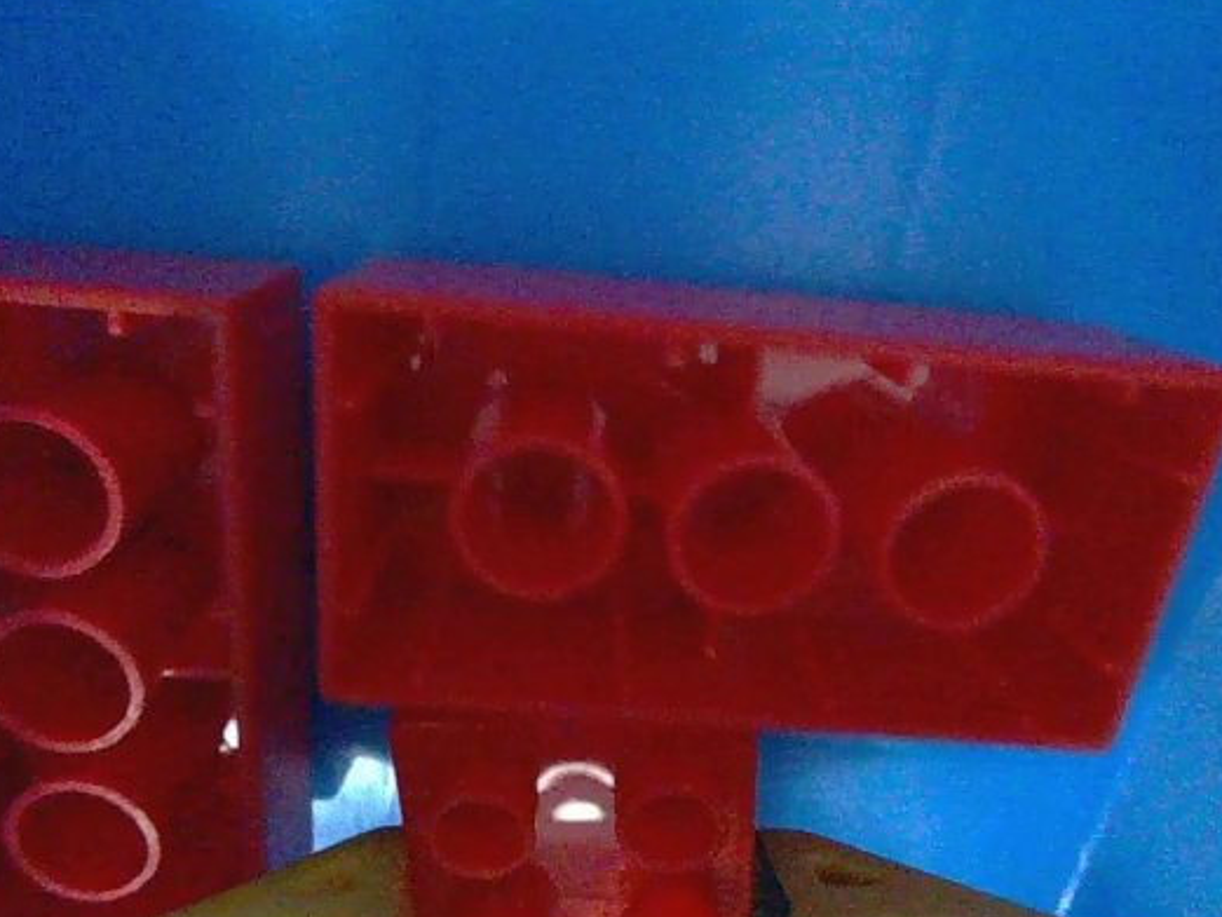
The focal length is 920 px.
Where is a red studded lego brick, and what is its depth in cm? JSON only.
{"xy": [615, 503], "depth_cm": 6.9}
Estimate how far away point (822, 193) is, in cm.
8.2
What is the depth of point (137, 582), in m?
0.077
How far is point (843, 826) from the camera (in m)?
0.109
